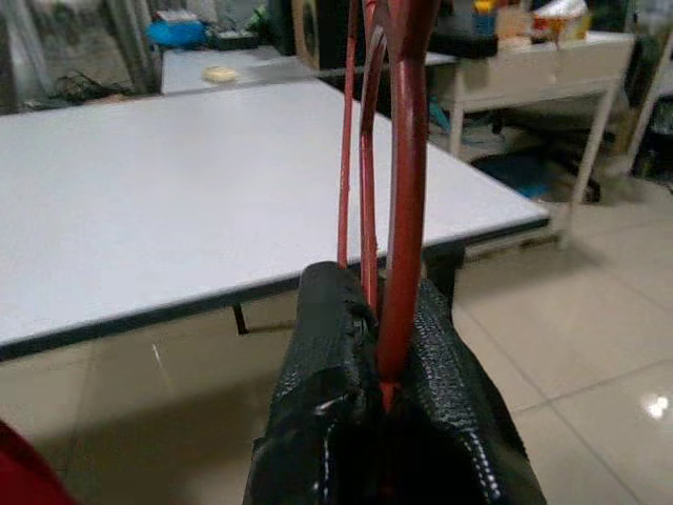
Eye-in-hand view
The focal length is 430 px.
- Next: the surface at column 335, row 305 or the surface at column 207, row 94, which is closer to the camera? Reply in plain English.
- The surface at column 335, row 305 is closest.
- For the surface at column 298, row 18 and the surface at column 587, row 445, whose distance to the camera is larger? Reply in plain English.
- The surface at column 298, row 18 sits farther back.
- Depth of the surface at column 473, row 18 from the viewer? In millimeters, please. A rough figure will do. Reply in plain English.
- Roughly 1025 mm from the viewpoint.
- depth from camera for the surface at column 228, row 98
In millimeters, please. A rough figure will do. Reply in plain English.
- 848 mm.
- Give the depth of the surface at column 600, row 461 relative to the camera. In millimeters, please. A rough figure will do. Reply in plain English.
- It's about 878 mm away.
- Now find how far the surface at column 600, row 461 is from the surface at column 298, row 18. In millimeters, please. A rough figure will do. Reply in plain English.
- approx 1226 mm
